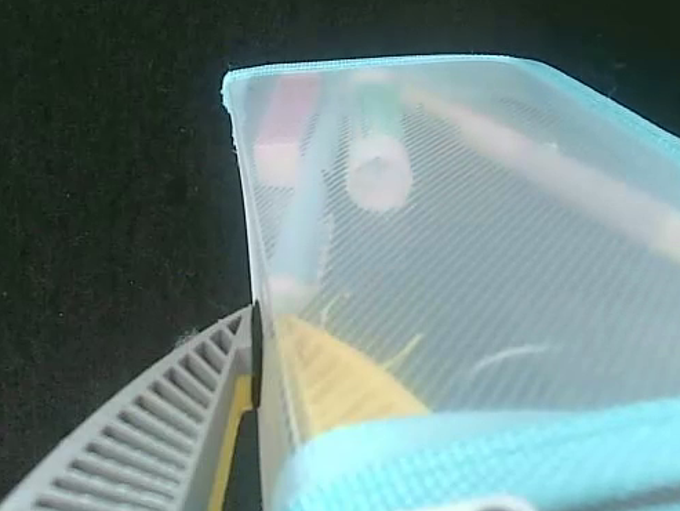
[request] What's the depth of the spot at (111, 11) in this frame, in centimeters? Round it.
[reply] 22 centimeters
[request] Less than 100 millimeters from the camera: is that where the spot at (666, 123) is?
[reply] nope
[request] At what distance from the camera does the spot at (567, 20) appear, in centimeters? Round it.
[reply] 24 centimeters
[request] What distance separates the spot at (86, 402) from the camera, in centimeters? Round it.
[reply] 24 centimeters
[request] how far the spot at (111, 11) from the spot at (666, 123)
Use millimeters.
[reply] 213 millimeters
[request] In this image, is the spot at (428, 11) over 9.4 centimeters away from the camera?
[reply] yep
